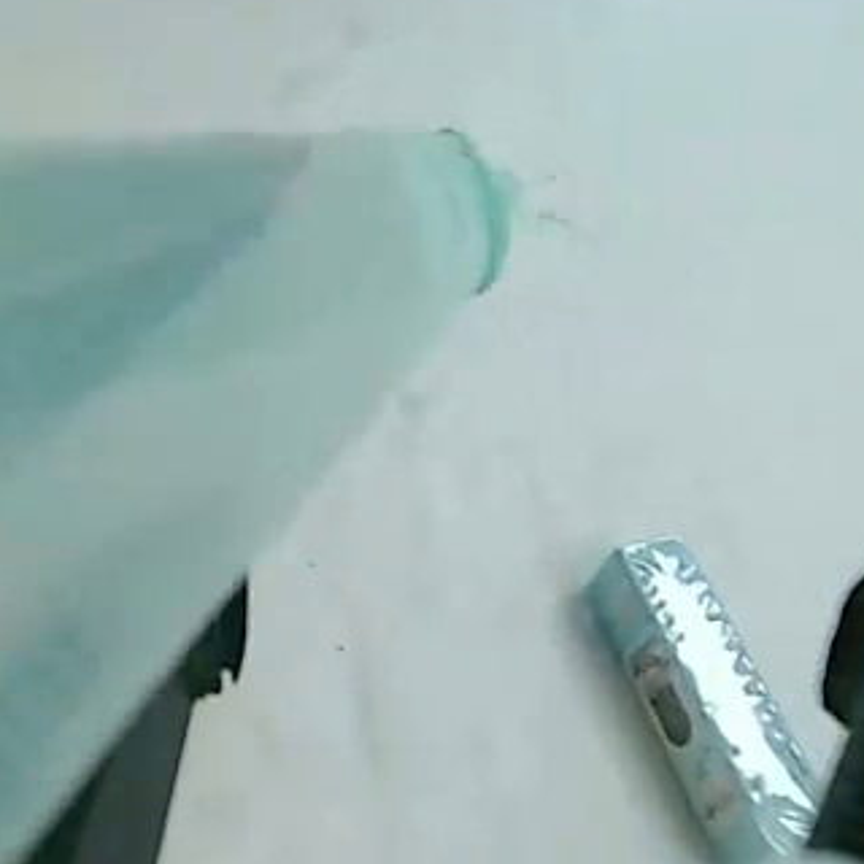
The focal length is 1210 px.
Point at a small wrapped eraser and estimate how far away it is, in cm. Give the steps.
Location: (697, 695)
Edges: (653, 727), (757, 675)
Size in pixels = sqrt((757 - 653)^2 + (727 - 675)^2) = 116 px
Physical size ≈ 2.0 cm
Depth = focal length * physical size / size in pixels = 1210 * 2.0 / 116 = 20.9 cm
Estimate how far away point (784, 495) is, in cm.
26.7
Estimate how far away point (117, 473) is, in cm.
17.7
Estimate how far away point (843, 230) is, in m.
0.33
